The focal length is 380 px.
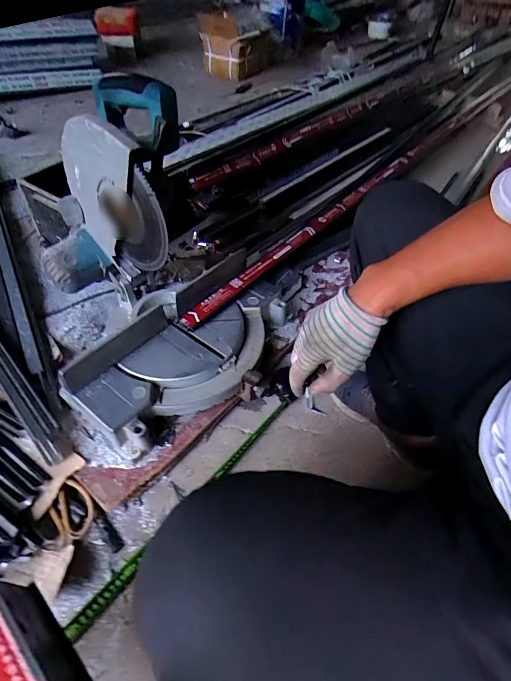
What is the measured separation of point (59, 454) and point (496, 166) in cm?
187.8

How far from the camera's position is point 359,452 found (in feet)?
2.48

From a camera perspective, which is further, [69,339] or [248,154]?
[248,154]

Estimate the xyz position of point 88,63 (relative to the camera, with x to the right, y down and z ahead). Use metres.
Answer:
(-0.978, -1.627, 2.238)

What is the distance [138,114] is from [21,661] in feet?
2.32

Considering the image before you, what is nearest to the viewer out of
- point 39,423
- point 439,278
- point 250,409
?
point 439,278

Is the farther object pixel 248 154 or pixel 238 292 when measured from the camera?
pixel 248 154

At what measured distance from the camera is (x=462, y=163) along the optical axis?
1560 mm

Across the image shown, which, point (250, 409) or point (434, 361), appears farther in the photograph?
point (250, 409)

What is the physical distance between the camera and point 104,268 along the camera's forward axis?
0.79 m

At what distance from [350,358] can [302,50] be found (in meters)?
2.46

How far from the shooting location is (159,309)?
0.75 meters

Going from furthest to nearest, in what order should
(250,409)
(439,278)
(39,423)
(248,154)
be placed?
(248,154) → (250,409) → (39,423) → (439,278)

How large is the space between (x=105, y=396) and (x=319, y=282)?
0.61 m

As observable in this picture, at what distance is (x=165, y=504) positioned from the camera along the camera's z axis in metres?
0.65

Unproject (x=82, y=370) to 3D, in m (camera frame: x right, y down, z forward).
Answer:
(-0.305, 0.052, 0.674)

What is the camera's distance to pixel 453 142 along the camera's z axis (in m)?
1.56

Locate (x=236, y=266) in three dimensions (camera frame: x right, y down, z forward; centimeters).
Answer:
(-4.3, -17.5, 89.6)

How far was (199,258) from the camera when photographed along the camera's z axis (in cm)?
107.9

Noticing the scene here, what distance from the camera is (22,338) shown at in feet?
2.73

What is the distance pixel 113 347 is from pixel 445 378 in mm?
550

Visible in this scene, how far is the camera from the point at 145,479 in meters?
0.66

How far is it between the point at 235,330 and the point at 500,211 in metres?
0.53
